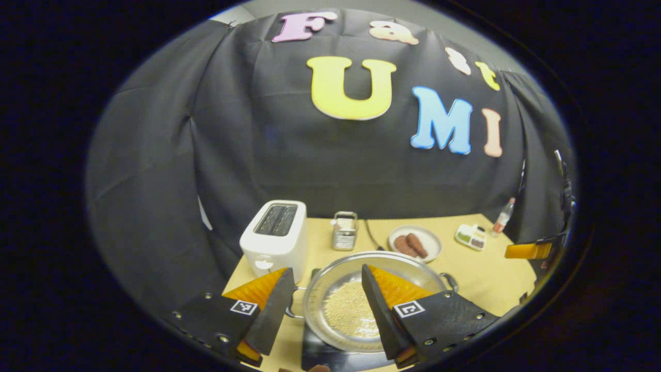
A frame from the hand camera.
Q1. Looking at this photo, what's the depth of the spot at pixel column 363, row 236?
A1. 60.6 centimeters

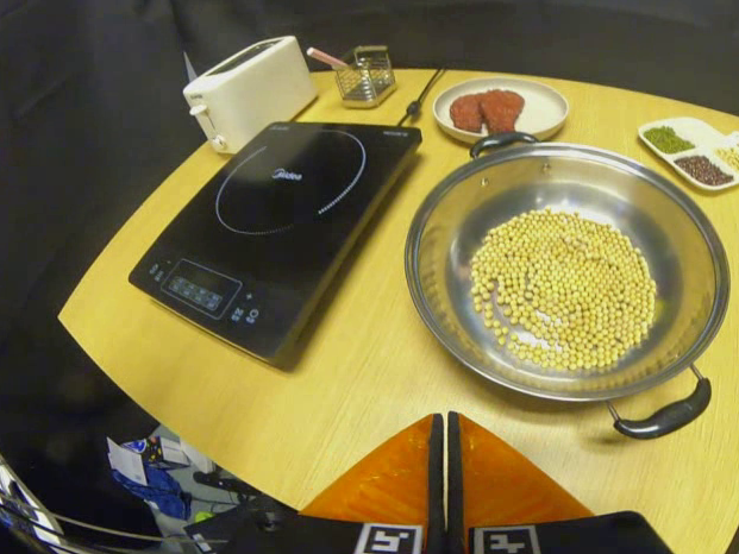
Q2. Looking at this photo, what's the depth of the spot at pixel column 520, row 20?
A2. 50.2 centimeters

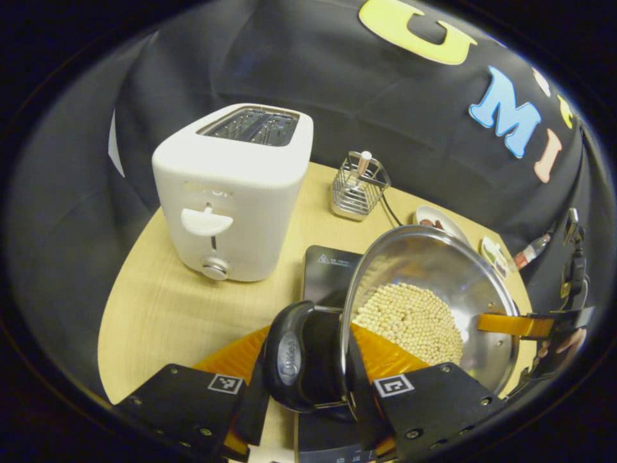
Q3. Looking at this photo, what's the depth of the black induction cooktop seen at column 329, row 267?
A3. 22.8 centimeters

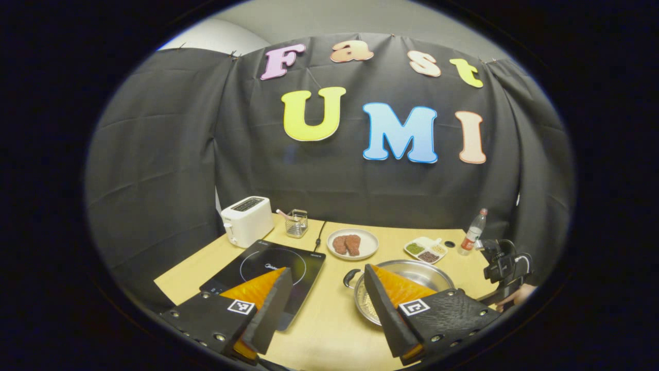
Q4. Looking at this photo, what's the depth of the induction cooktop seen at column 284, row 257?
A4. 49.6 centimeters

